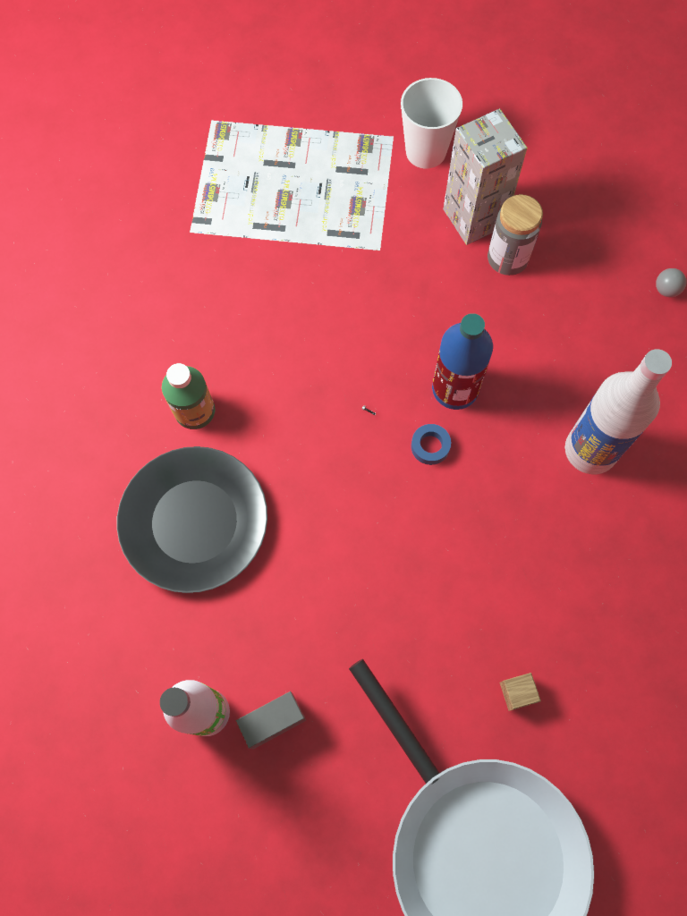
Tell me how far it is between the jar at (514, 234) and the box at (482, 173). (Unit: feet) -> About 0.3 feet, straight-line.
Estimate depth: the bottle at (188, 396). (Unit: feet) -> Around 4.0 feet.
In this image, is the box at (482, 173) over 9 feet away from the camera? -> no
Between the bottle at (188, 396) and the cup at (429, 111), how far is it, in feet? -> Around 2.0 feet.
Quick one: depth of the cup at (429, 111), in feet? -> Depth: 4.7 feet.
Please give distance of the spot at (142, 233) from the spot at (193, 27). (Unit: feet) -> Around 1.3 feet, point to point.
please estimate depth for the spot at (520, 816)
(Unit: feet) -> Around 3.8 feet.
